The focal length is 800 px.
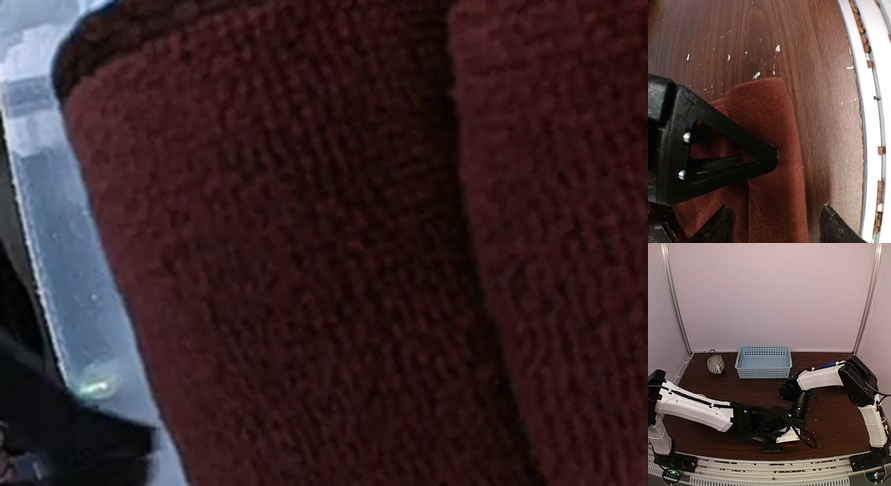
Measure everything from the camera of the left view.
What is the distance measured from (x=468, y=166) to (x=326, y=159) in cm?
1.2

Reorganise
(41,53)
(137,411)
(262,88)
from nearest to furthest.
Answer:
(262,88)
(137,411)
(41,53)

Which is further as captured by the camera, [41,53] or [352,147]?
[41,53]

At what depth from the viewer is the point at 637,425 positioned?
6.0 cm

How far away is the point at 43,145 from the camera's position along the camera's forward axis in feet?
1.362

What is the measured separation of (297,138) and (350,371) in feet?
0.063

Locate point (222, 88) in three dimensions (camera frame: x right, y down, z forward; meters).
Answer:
(-0.008, -0.012, 0.062)

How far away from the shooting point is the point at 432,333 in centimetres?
6.5

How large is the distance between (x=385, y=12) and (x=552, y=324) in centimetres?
2.9

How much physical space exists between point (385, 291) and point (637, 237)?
2.1 cm

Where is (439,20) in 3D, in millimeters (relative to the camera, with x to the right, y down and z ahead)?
(9, -19, 64)

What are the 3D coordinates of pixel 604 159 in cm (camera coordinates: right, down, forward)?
(2.1, -0.6, 5.7)

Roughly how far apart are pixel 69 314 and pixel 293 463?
1.424 ft

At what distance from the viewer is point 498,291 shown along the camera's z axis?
6.4 cm

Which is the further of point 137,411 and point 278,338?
point 137,411

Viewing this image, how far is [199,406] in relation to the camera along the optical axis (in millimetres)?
69

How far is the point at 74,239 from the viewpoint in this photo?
0.386 meters

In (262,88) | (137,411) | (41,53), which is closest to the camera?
(262,88)

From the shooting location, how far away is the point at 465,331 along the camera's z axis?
0.214 feet

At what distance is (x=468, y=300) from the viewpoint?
0.214ft

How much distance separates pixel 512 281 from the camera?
0.208 feet

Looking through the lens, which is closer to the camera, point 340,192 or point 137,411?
point 340,192
